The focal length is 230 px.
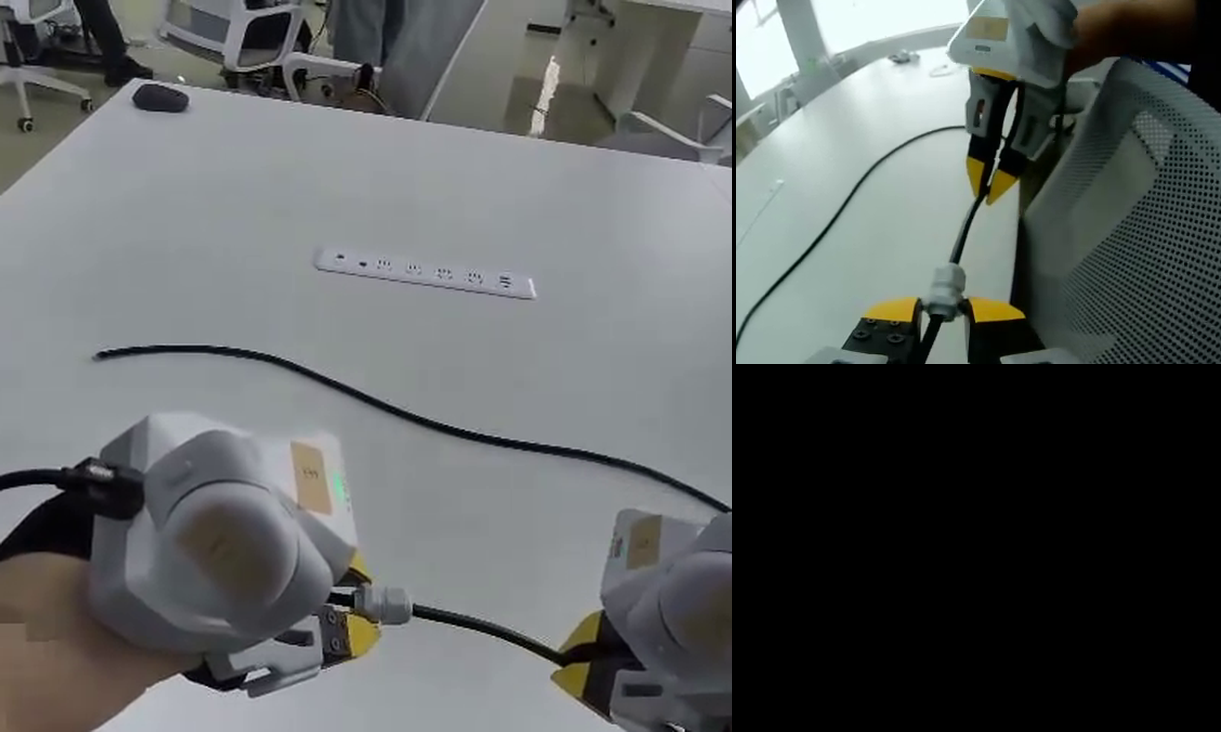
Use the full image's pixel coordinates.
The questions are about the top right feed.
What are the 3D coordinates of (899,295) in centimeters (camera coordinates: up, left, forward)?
(-13.4, 9.0, 23.4)

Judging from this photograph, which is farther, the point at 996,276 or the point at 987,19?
the point at 996,276

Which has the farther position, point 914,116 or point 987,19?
point 914,116

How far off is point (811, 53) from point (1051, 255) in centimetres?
311.4

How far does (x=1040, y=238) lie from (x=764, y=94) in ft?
13.746

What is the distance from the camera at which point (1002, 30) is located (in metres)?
0.105

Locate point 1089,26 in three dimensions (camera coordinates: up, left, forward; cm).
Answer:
(13.3, -10.1, 14.7)

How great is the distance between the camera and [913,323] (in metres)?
0.076

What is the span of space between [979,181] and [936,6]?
222.0cm

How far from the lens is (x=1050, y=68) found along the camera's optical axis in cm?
12.1

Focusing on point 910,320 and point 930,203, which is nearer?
point 910,320

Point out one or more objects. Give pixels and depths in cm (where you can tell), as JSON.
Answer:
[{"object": "gland", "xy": [946, 286], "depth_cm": 11.2}, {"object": "cable", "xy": [965, 231]}]

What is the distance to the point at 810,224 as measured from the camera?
0.324 meters

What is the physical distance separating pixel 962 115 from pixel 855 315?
49.2cm

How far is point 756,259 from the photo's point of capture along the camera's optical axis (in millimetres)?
260

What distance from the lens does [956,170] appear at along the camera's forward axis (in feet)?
1.309

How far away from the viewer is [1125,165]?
0.159 meters

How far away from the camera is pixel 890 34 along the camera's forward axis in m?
1.868
